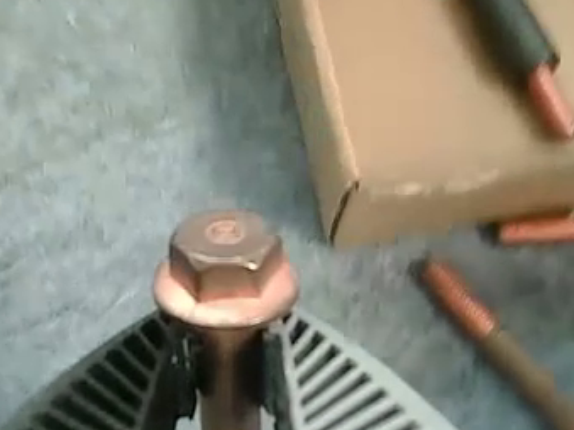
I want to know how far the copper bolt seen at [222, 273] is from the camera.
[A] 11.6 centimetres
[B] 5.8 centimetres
[A] 11.6 centimetres

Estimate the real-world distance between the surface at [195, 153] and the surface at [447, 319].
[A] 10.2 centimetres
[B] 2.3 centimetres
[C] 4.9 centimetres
[A] 10.2 centimetres

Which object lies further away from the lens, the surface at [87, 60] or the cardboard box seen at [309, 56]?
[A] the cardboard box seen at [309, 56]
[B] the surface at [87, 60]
[B] the surface at [87, 60]

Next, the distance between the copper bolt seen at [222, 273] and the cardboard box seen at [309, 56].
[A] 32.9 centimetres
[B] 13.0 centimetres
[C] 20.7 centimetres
[B] 13.0 centimetres

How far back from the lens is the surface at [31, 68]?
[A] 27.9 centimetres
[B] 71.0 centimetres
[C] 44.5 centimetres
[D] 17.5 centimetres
[A] 27.9 centimetres

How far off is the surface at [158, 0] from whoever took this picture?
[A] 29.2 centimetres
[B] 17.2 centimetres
[A] 29.2 centimetres

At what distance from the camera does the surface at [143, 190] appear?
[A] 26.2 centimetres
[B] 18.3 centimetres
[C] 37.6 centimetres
[A] 26.2 centimetres

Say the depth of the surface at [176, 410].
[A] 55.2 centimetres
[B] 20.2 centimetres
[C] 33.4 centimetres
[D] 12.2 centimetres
[D] 12.2 centimetres

